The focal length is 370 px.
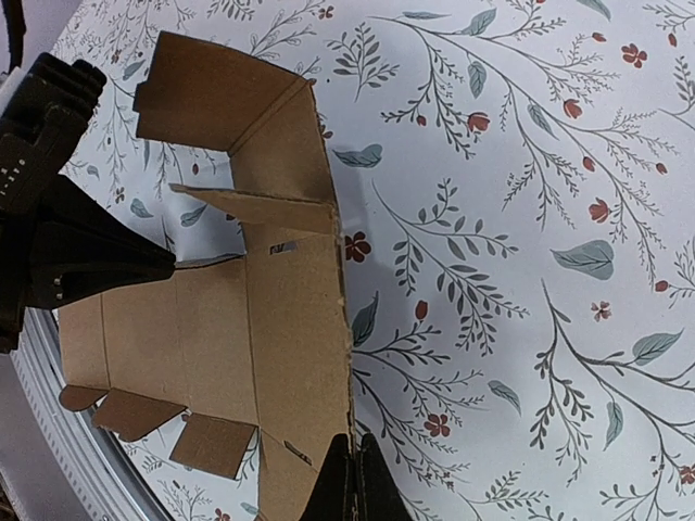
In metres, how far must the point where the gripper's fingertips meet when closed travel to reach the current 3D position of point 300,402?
0.073

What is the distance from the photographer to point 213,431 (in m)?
0.209

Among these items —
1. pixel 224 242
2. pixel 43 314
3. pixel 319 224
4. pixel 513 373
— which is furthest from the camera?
pixel 43 314

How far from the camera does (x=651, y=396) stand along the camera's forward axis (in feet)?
0.457

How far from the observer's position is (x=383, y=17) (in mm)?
197

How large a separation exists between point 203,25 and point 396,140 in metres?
0.203

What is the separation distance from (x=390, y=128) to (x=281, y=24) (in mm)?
120

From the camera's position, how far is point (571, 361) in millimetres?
157

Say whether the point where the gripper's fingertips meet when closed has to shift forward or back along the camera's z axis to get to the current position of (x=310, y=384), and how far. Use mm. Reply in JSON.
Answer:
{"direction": "forward", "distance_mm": 60}

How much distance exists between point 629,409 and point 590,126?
149 millimetres

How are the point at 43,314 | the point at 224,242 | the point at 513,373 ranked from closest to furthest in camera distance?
the point at 513,373 → the point at 224,242 → the point at 43,314

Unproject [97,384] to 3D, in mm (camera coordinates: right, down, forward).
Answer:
(-204, 102, 239)

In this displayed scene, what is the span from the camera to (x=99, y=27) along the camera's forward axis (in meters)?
0.316

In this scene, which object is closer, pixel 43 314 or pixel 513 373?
pixel 513 373

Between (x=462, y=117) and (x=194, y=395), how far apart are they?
238 millimetres

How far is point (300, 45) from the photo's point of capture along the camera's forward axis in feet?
0.706

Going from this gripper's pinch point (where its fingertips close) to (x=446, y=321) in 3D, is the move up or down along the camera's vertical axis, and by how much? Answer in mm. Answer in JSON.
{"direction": "up", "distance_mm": 21}

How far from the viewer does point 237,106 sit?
0.156 m

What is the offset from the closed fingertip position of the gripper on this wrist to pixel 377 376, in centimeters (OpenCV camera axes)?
(1.4, 1.0, 9.6)

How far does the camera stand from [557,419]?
15.7cm

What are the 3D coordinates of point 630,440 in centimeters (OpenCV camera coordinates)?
(15.0, 9.7, 14.1)

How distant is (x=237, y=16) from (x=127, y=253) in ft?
0.666

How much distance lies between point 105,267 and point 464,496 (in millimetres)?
219

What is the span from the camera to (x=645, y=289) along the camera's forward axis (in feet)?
0.474

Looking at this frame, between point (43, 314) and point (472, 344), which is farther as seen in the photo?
point (43, 314)

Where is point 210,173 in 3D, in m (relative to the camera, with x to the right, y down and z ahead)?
(-0.093, -0.057, 0.233)
